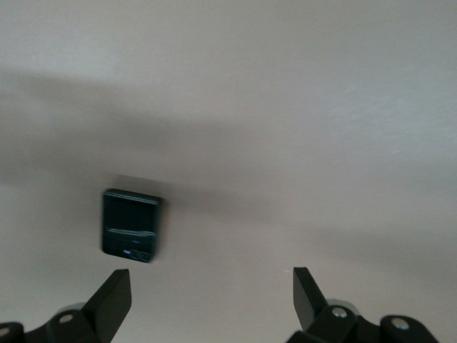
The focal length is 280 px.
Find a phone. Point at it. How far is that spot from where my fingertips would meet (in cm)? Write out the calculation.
Where the fingertips would meet: at (211, 273), depth ≈ 16.4 cm
Phone: at (130, 225), depth ≈ 33.4 cm
Forward = object depth − fingertip depth = 33.4 − 16.4 = 17.0 cm
Right of the fingertips ≈ -11.0 cm
Down from the fingertips ≈ 0.4 cm
Distance = √(forward² + right² + down²) = √(17.0² + (-11.0)² + 0.4²) = 20.3 cm
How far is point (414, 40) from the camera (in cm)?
26.9
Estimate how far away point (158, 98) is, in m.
0.316
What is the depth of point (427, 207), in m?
0.295
